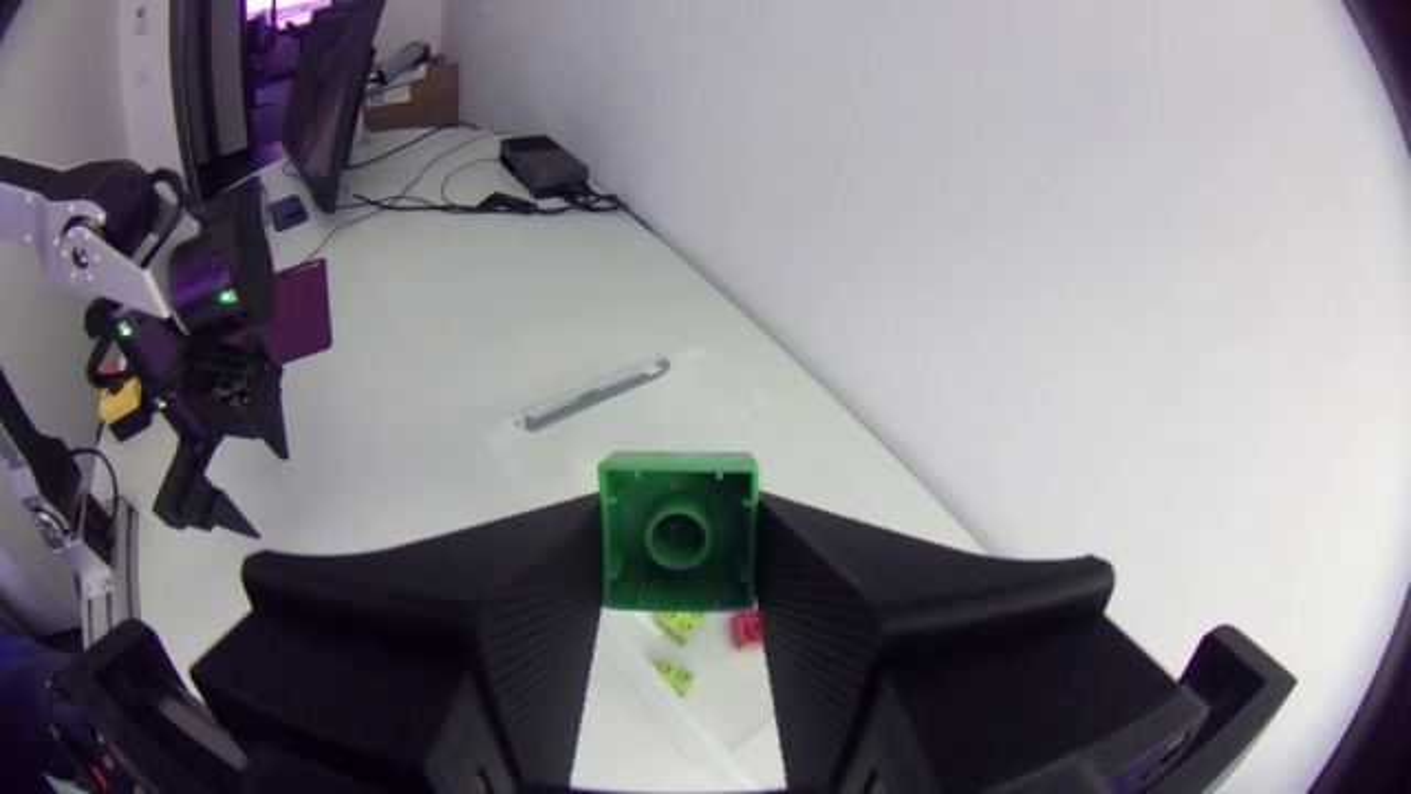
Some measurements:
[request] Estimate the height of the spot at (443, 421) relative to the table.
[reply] 0.0 cm
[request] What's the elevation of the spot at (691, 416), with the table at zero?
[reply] 12.2 cm
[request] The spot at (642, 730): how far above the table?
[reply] 0.0 cm
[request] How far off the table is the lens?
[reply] 41.6 cm
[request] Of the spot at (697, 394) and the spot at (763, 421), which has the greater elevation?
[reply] The spot at (763, 421)
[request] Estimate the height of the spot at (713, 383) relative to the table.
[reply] 16.4 cm
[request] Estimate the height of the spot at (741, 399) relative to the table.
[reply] 17.0 cm
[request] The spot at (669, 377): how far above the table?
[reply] 16.2 cm
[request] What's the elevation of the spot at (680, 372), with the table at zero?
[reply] 16.5 cm
